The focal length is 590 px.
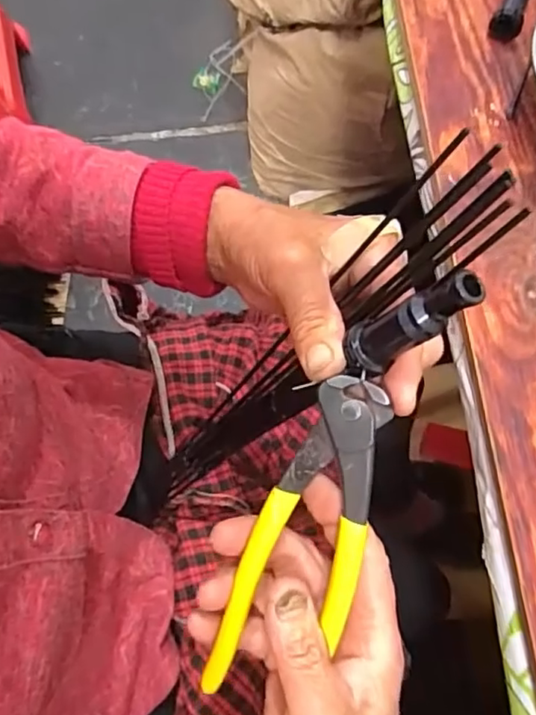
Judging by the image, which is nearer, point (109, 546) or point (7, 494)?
point (7, 494)

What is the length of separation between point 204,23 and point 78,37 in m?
0.345

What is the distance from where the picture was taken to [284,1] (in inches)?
36.58

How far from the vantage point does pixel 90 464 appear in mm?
413

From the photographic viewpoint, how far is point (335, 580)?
261 millimetres

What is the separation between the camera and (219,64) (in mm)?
1358

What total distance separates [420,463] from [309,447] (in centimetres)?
89.1

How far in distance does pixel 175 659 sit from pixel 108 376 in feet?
0.763

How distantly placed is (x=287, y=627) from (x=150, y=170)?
0.789 ft

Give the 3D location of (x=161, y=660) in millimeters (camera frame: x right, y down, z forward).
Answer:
(-83, 234, 460)

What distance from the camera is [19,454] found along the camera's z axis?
290 millimetres

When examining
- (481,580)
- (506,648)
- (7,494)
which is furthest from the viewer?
(481,580)

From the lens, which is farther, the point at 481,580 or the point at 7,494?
the point at 481,580

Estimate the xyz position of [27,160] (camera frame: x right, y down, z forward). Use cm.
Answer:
(-13.6, -11.2, 33.0)

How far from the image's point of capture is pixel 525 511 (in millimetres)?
382

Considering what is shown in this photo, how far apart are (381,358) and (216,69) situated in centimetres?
131.8

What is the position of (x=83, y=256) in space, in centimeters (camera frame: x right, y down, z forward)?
(-11.0, -6.0, 34.9)

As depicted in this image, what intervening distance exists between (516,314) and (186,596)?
13.02 inches

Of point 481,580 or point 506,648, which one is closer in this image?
point 506,648

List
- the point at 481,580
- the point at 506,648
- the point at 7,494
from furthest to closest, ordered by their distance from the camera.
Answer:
the point at 481,580 > the point at 506,648 > the point at 7,494

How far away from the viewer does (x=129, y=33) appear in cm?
161.9

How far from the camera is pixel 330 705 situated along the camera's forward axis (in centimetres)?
23.6

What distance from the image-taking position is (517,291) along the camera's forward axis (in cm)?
41.8
